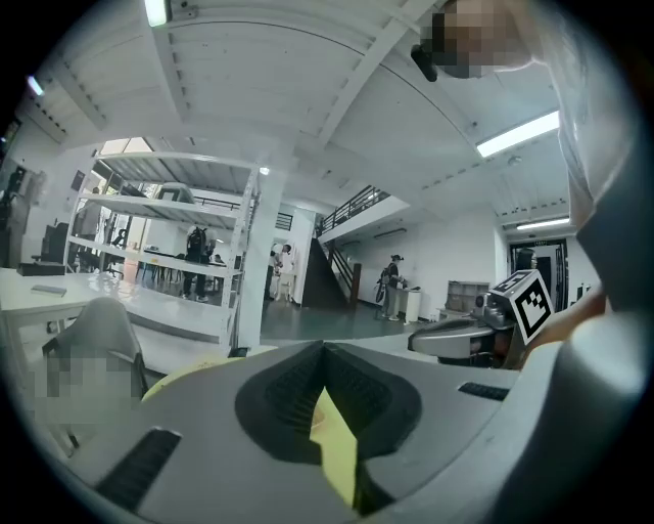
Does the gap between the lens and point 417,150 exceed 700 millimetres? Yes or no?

yes

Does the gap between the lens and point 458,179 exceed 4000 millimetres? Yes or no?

no

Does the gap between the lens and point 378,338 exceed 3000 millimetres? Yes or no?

no

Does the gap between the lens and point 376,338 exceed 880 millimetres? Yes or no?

yes

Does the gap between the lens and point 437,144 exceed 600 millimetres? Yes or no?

yes

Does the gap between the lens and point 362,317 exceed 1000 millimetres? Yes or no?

yes

